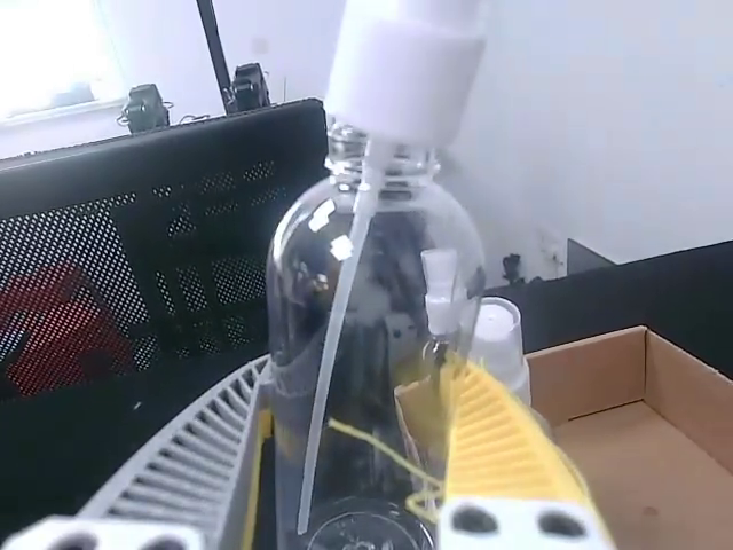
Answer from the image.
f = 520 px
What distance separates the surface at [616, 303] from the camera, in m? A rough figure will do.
Depth: 0.43 m.
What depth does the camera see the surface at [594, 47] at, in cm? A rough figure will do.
Depth: 123 cm.
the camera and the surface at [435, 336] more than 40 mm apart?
Yes
